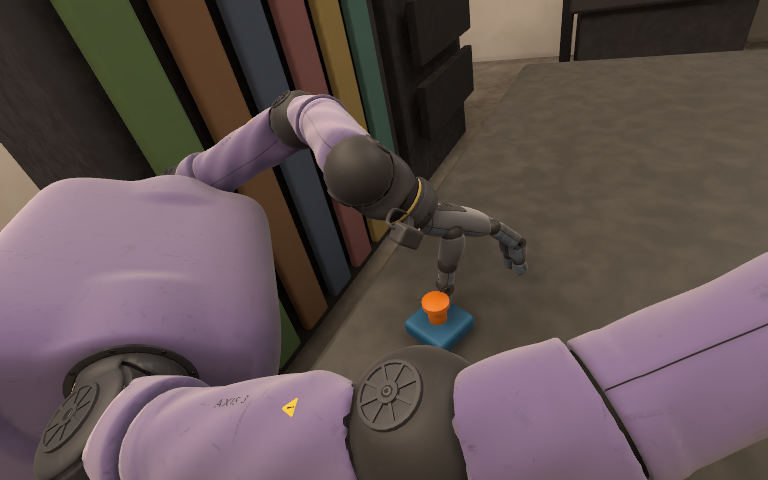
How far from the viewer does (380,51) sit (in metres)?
1.817

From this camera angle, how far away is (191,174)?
701mm

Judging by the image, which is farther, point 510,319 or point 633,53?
point 633,53

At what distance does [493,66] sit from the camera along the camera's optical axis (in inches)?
155.90

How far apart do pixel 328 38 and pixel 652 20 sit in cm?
163.5

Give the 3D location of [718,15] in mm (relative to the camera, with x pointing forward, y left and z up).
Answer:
(1770, -1514, 1016)

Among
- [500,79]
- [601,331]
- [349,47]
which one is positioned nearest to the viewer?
[601,331]

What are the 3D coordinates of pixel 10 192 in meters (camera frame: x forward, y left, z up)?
(2.222, 2.123, 0.270)

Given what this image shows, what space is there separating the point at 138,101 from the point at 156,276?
0.549 m

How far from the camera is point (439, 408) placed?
0.194 metres

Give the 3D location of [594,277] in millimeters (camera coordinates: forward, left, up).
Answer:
(497, -268, -48)

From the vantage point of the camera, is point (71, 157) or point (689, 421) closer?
point (689, 421)

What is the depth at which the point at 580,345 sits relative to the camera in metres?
0.188

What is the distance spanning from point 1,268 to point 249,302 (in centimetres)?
25.6

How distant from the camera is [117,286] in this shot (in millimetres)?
428

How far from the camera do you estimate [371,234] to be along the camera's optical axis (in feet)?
5.880

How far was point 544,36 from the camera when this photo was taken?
3.775 metres

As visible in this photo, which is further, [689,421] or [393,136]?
[393,136]

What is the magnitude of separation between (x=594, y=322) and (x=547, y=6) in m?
4.096

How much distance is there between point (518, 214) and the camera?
631 mm

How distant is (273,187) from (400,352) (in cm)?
104.0

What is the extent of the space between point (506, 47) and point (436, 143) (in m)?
2.301

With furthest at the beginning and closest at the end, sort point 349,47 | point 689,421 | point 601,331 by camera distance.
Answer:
point 349,47
point 601,331
point 689,421
